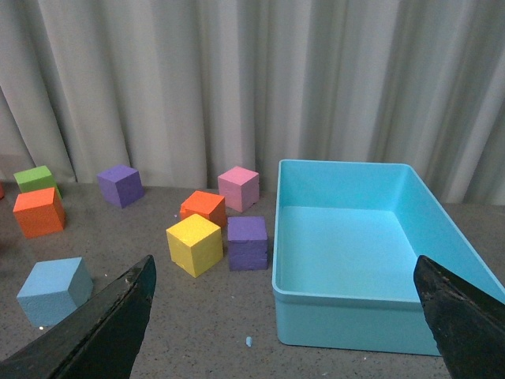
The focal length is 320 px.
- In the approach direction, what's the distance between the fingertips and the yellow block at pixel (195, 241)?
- about 27.7 cm
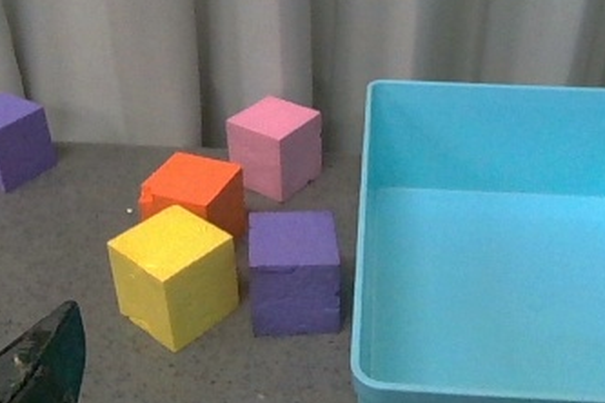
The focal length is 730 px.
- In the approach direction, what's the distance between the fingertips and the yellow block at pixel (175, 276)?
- about 27.3 cm
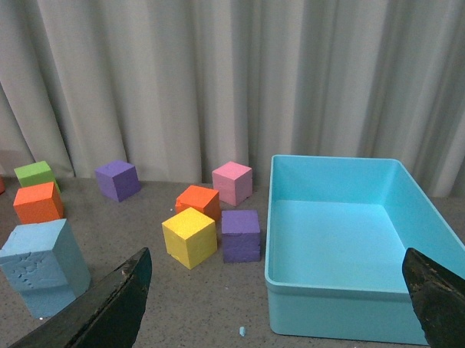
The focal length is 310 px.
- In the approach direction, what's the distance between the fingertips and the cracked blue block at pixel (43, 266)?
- about 18.4 cm
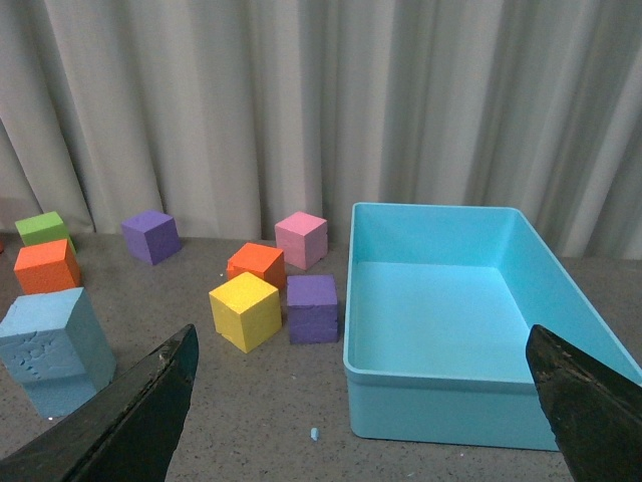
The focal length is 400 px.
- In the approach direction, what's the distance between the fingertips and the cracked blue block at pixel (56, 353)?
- about 18.4 cm
